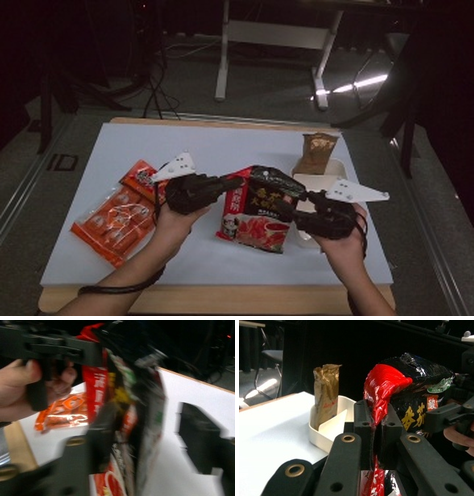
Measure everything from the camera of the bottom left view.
the surface at 83,444 vs the surface at 180,340 closest	the surface at 83,444
the surface at 222,397 distance from lens	420 mm
camera depth of the surface at 61,362	211 mm
more distant: the surface at 26,443 or the surface at 225,486	the surface at 26,443
